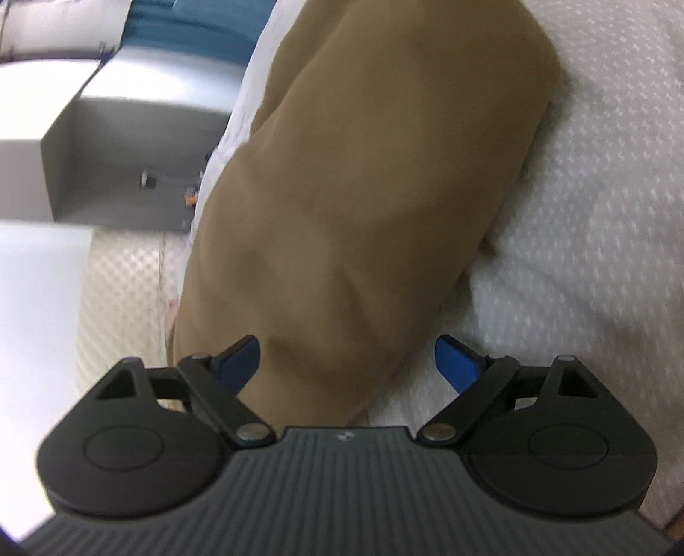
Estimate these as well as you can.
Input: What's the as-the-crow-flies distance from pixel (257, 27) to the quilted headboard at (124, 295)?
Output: 131.7 cm
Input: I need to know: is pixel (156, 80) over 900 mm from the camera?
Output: Yes
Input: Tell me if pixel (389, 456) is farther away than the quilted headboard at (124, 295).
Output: No
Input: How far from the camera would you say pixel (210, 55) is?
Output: 170.0 cm
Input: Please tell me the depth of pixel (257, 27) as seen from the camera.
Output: 113.7 cm
